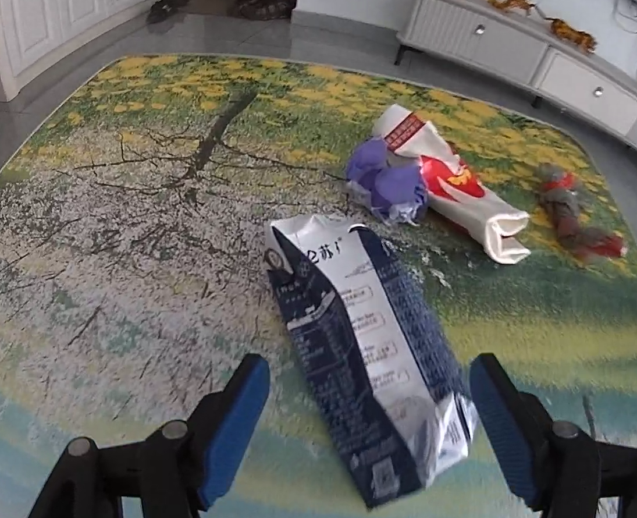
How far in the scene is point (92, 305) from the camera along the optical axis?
0.17m

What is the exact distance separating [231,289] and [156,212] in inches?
3.02

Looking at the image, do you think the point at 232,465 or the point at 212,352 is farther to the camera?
the point at 212,352

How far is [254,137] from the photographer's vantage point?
25.9 cm

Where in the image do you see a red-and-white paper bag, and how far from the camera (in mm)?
(455, 185), 226 mm

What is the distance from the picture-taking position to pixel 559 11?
3.643 ft

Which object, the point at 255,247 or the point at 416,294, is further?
the point at 255,247

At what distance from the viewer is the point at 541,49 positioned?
3.670 ft

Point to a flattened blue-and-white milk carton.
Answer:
[369, 355]

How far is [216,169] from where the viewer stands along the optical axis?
9.20 inches

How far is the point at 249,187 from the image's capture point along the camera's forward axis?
0.743 ft

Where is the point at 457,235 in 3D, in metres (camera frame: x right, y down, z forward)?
(0.089, -0.016, 0.218)

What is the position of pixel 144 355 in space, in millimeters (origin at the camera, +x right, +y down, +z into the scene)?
(-86, 45, 155)

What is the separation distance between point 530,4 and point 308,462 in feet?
6.08

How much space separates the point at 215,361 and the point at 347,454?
0.237ft

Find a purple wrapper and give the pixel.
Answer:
(387, 183)

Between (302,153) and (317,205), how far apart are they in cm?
5.3

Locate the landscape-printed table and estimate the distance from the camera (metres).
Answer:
[84,248], 0.186 metres

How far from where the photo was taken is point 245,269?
0.622 ft

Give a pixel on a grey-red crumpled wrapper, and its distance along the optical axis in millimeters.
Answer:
[572, 215], 219 millimeters

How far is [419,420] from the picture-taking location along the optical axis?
141 mm

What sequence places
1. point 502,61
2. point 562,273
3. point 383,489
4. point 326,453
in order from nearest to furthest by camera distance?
point 383,489, point 326,453, point 562,273, point 502,61
